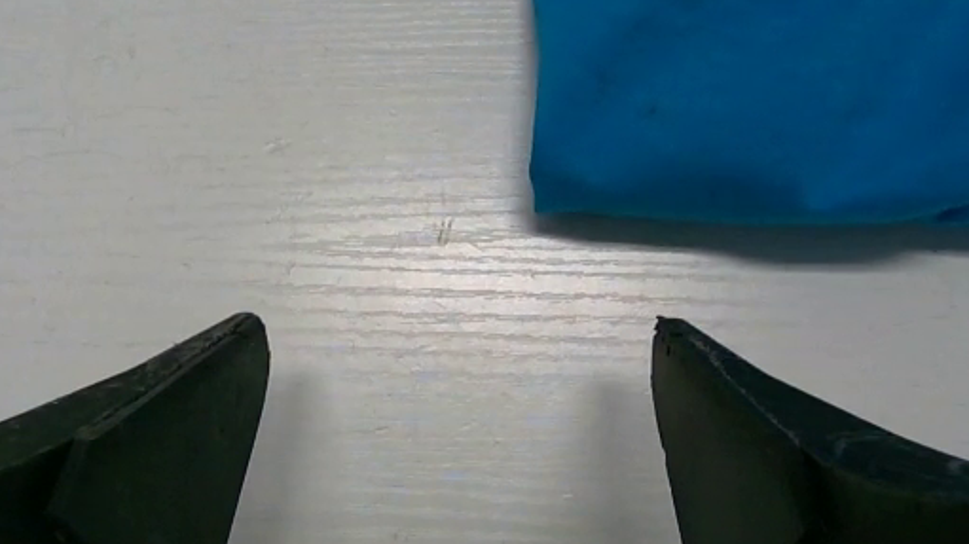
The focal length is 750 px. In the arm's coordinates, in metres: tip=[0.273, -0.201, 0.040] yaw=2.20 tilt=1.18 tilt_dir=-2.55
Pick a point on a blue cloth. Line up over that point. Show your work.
Blue cloth: pixel (820, 0)
Going straight down, the gripper lands at: (451, 357)
Gap right in the picture ~ 0.087 m
Gap up in the picture ~ 0.082 m
Picture right, in the arm's axes = (cos(yaw), sin(yaw)) = (cos(2.20), sin(2.20)) = (-0.589, 0.808)
Picture up, in the arm's axes = (-sin(yaw), cos(yaw)) = (-0.808, -0.589)
Move = gap right * picture right + gap up * picture up = 0.087 * (-0.589, 0.808) + 0.082 * (-0.808, -0.589) = (-0.117, 0.022) m
Goal = tip + move = (0.273, -0.201) + (-0.117, 0.022) = (0.156, -0.179) m
Length of the move = sqrt((-0.117)**2 + 0.022**2) = 0.119 m
Lined up before the move (within 0.02 m)? 0.119 >= 0.02, so no
